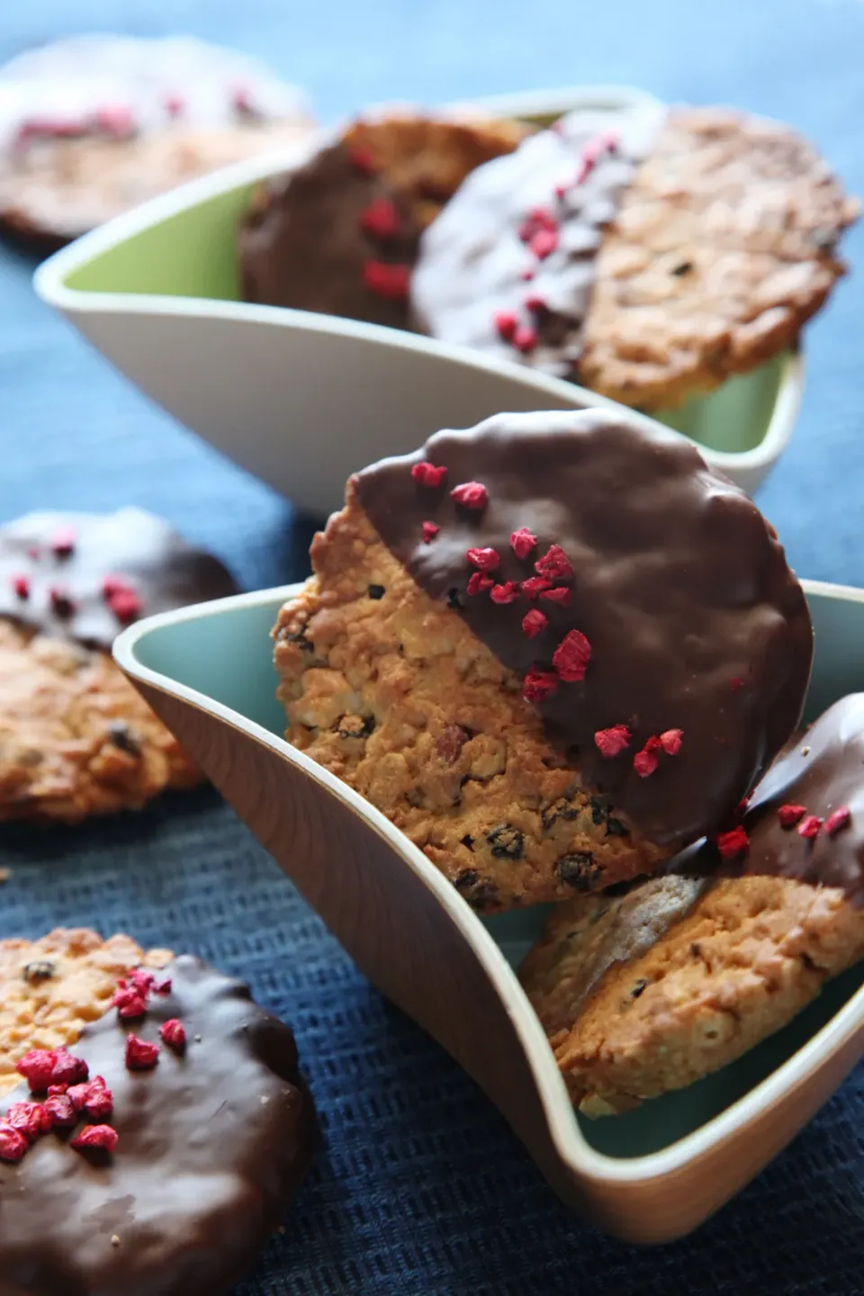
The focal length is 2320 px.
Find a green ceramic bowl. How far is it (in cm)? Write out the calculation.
Position in the image: (336, 362)
Edges: (40, 294), (792, 424)
Size in the image = √((792 - 40)² + (424 - 294)²) = 763 px
Real size ≈ 13.5 cm
Distance from the camera = focal length × real size / size in the image = 2320 × 13.5 / 763 = 41.0 cm
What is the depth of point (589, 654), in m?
0.323
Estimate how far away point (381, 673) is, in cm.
33.4
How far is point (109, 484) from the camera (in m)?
0.463
